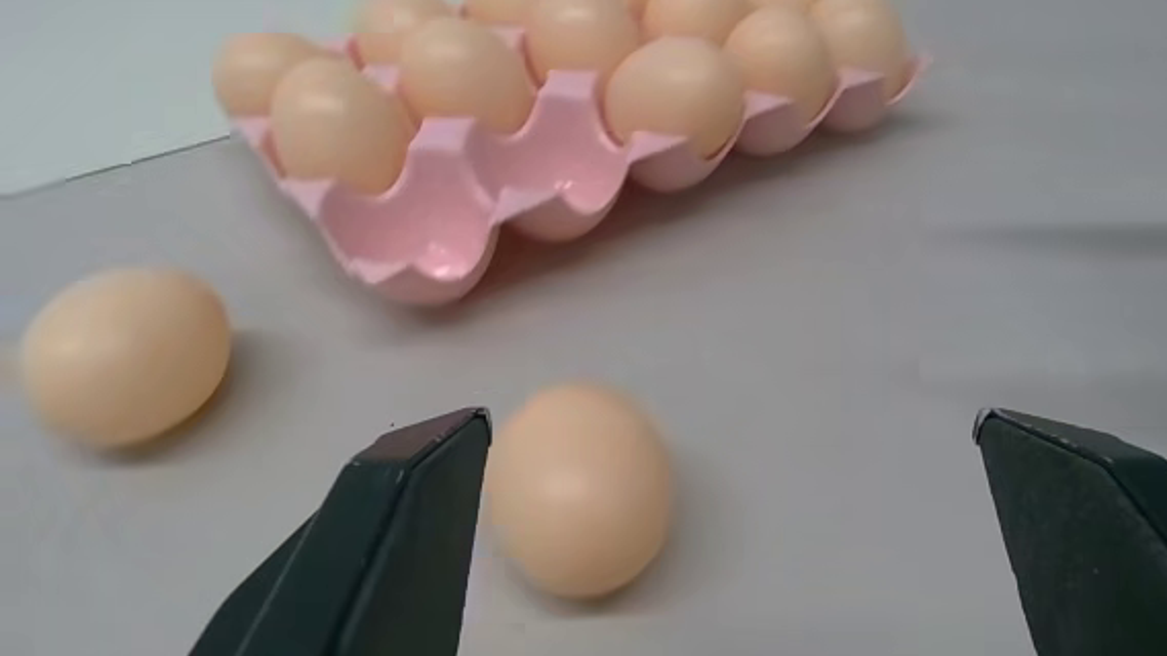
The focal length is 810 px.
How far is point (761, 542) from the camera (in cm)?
18.0
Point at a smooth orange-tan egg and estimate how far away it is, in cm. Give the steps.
Position in the image: (343, 132)
Edge pixels: (271, 108), (409, 139)
Size in pixels = √((409 - 271)² + (139 - 108)²) = 141 px
Real size ≈ 4.0 cm
Distance = focal length · real size / size in pixels = 810 · 4.0 / 141 = 23.0 cm
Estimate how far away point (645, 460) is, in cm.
16.4
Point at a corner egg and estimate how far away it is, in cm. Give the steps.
Position in the image: (458, 70)
Edge pixels: (400, 58), (532, 86)
Size in pixels = √((532 - 400)² + (86 - 58)²) = 135 px
Real size ≈ 4.2 cm
Distance = focal length · real size / size in pixels = 810 · 4.2 / 135 = 25.2 cm
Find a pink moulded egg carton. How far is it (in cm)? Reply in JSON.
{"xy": [417, 240], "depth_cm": 23.7}
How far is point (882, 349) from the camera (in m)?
0.227
